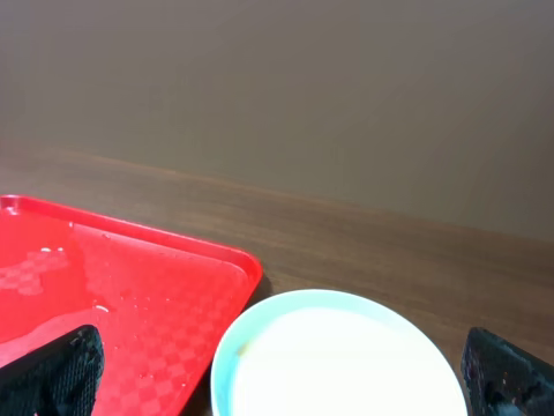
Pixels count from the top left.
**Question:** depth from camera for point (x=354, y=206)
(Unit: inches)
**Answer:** 24.4

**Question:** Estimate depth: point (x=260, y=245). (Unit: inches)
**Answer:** 19.2

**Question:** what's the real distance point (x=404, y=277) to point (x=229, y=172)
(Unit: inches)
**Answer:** 14.1

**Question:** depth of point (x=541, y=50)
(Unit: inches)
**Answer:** 18.3

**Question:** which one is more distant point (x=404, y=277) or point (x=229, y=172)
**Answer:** point (x=229, y=172)

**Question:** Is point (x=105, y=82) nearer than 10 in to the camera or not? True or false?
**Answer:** False

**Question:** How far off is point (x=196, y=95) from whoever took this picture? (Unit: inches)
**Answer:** 24.7

